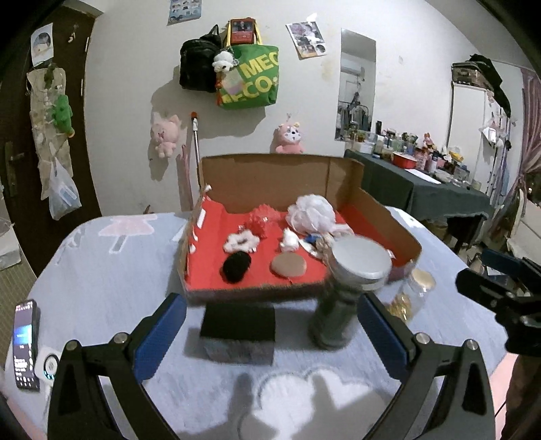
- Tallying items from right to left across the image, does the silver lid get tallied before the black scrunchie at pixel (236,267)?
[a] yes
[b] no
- [a] yes
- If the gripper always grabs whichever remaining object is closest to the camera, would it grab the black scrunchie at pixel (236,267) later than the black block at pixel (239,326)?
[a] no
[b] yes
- [b] yes
